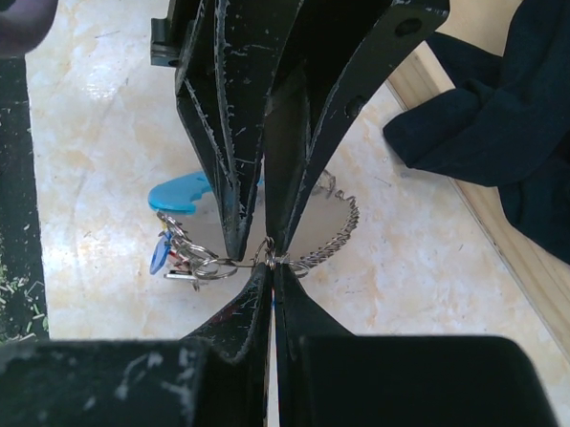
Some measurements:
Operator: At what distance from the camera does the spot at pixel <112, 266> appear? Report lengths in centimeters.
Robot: Looks like 27.7 cm.
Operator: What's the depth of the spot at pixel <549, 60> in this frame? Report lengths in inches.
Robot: The depth is 11.6 in.
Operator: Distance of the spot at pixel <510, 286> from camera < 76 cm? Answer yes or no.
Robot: Yes
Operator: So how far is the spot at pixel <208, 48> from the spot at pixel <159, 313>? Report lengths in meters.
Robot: It's about 0.215 m.
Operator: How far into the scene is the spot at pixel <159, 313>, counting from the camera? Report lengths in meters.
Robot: 0.281 m, roughly.
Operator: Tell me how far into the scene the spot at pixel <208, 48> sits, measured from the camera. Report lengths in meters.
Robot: 0.125 m from the camera.
